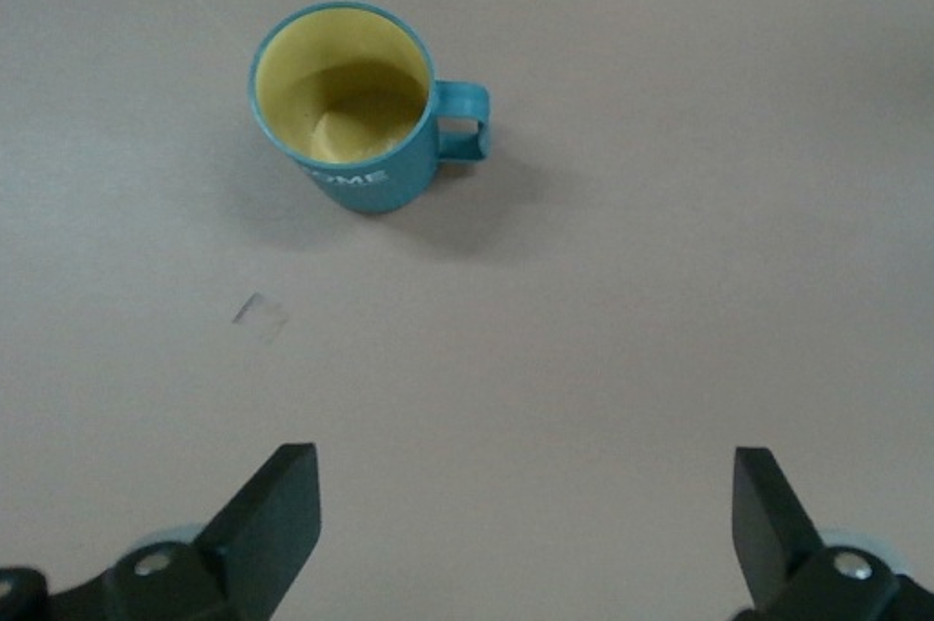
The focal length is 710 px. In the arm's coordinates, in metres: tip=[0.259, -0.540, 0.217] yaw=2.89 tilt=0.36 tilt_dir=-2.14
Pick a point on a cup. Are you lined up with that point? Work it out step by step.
Cup: pixel (349, 97)
Where the gripper would land: (507, 439)
Offset right in the image: about -0.094 m
Offset up in the image: about 0.196 m
Image right, in the arm's axes = (cos(yaw), sin(yaw)) = (cos(2.89), sin(2.89)) = (-0.969, 0.249)
Image up, in the arm's axes = (-sin(yaw), cos(yaw)) = (-0.249, -0.969)
Move = offset right * image right + offset up * image up = -0.094 * (-0.969, 0.249) + 0.196 * (-0.249, -0.969) = (0.042, -0.213) m
New position = tip + move = (0.259, -0.540) + (0.042, -0.213) = (0.301, -0.753) m
Distance to move = sqrt(0.042^2 + (-0.213)^2) = 0.217 m
Lined up (within 0.02 m)? 0.217 >= 0.02, so no
